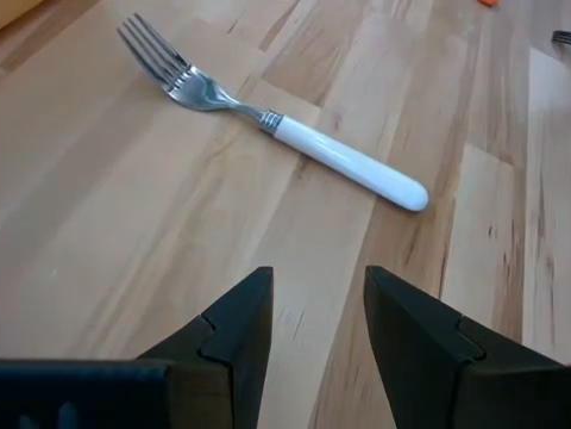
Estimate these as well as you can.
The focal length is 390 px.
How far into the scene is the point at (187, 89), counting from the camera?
Its depth is about 19.4 cm.
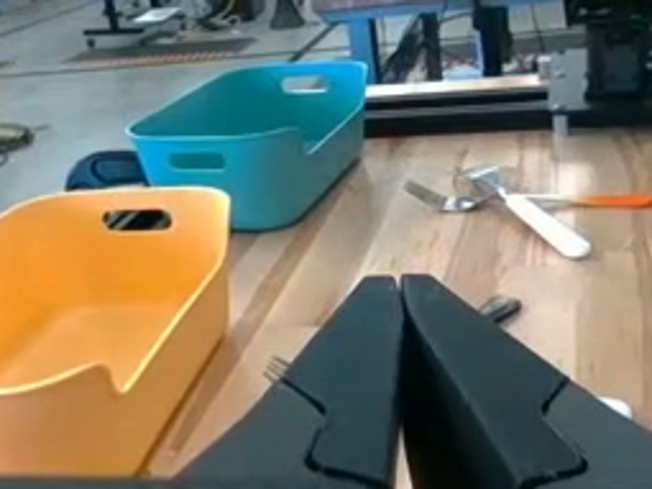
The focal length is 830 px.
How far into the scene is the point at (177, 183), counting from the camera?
Its depth is about 58.7 cm.
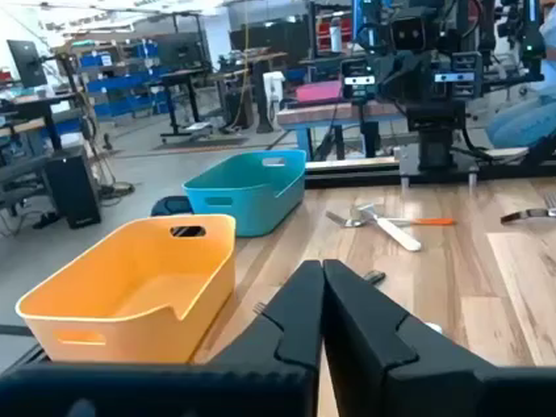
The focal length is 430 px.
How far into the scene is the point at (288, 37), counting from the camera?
Its depth is about 470.1 cm.
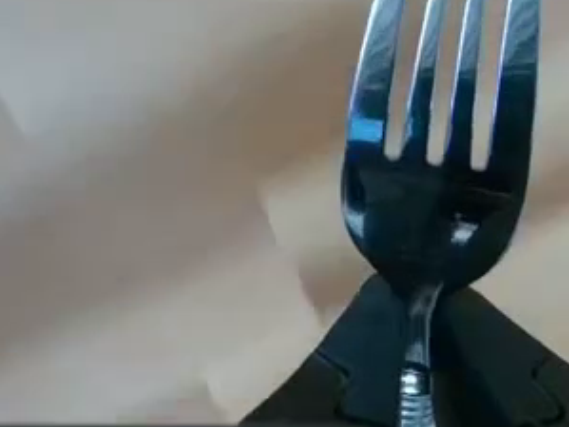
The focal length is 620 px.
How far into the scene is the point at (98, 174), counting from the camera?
Its depth is about 17.0 cm.
